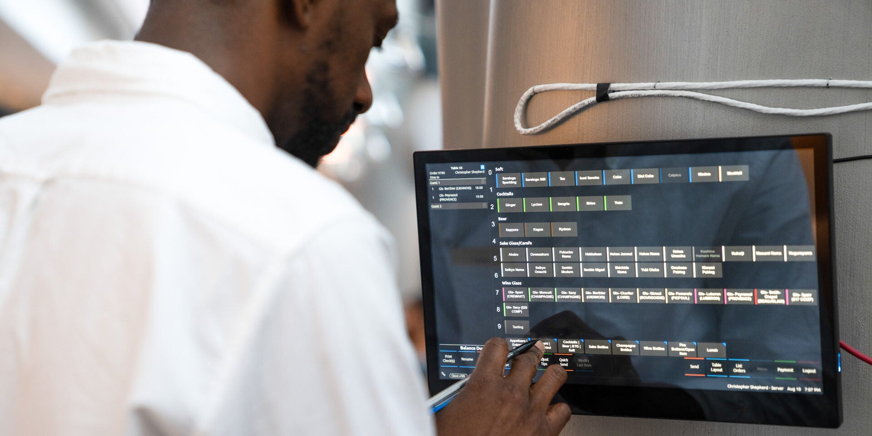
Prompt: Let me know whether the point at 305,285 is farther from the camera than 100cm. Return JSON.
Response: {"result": false}

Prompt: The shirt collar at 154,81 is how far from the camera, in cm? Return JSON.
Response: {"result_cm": 59.3}

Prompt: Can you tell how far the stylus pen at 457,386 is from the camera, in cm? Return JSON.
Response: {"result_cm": 78.4}

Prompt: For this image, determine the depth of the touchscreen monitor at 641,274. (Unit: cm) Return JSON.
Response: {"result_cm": 81.0}

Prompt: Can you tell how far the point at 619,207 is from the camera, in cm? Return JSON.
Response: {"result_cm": 80.8}

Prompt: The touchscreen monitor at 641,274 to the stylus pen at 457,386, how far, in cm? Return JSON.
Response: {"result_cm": 19.0}

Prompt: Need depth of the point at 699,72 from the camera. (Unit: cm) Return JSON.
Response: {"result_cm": 85.0}

